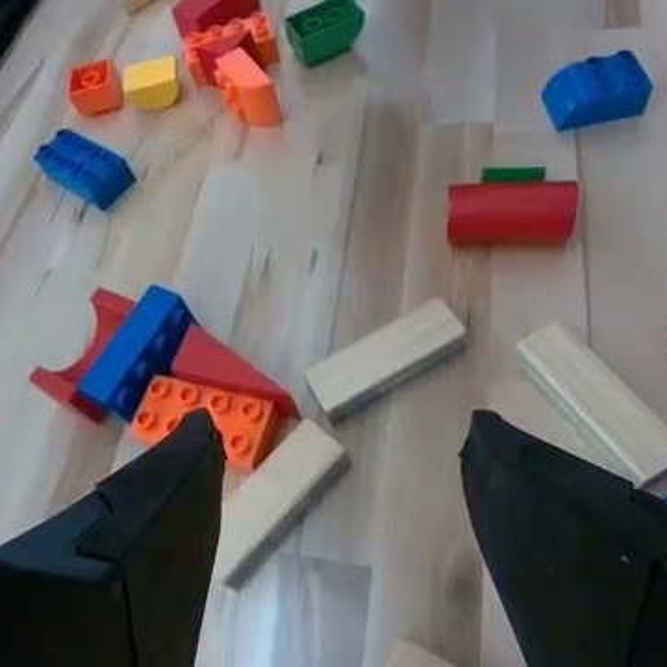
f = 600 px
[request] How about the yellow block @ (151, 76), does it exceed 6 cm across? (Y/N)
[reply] N
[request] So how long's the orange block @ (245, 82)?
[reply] around 5.2 cm
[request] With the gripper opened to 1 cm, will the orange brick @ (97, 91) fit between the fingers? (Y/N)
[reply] N
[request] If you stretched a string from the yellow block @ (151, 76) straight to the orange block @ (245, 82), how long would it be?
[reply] around 8.5 cm
